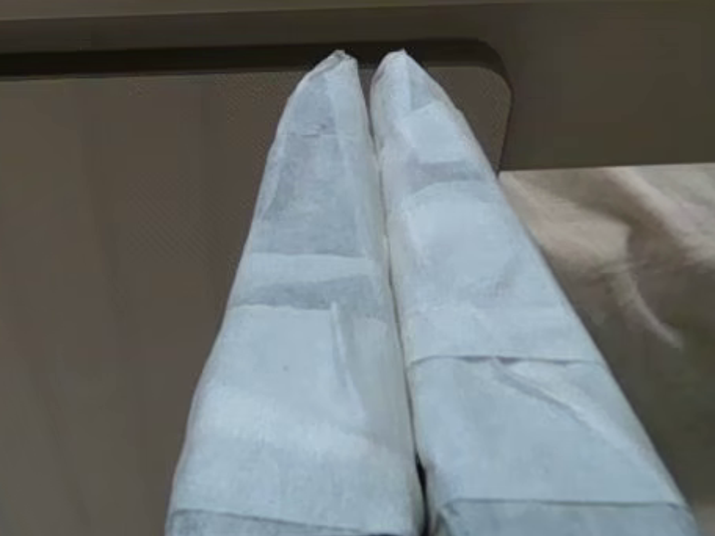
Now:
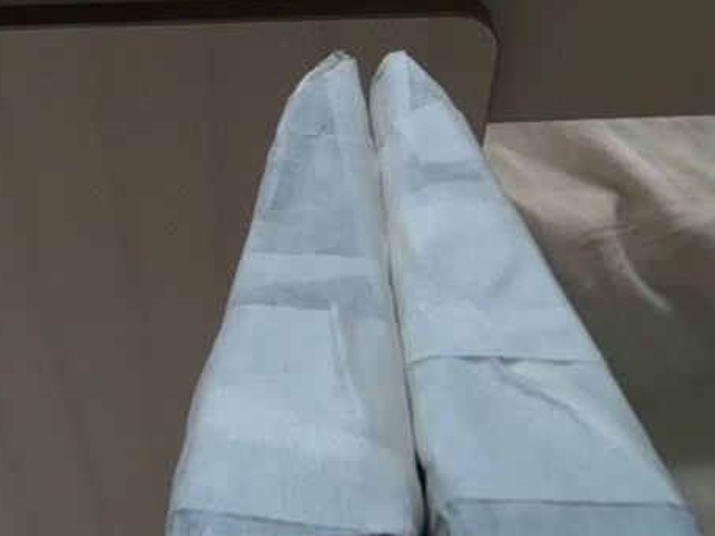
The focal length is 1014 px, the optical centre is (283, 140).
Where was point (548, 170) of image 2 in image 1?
[557, 200]
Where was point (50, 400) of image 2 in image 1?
[41, 451]
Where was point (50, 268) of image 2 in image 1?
[39, 322]
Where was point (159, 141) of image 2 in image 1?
[152, 195]
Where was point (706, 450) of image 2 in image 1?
out of view
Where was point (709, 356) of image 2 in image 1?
out of view
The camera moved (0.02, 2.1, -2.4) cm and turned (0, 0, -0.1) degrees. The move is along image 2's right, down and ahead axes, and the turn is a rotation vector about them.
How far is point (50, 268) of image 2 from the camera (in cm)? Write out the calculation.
In image 1: (39, 322)
Lens distortion: small
Corrected for the turn = (39, 322) rotated by (0, 0, 0.1) degrees = (39, 322)
Shift in y = 322 − 268 = 54 px
Pixels from centre = 322 − 140 = 182 px
Depth = (focal length × move down − pixels from centre × move ahead) ÷ shift = (1014 × 2.1 − 182 × (-2.4)) ÷ 54 = (2129.4 − (-436.8)) ÷ 54 = 2566.2 ÷ 54 = 47.5 cm
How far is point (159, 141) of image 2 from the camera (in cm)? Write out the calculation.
In image 1: (152, 195)
Lens distortion: small
Corrected for the turn = (152, 195) rotated by (0, 0, 0.1) degrees = (152, 195)
Shift in y = 195 − 141 = 54 px
Pixels from centre = 195 − 140 = 55 px
Depth = (focal length × move down − pixels from centre × move ahead) ÷ shift = (1014 × 2.1 − 55 × (-2.4)) ÷ 54 = (2129.4 − (-132)) ÷ 54 = 2261.4 ÷ 54 = 41.9 cm
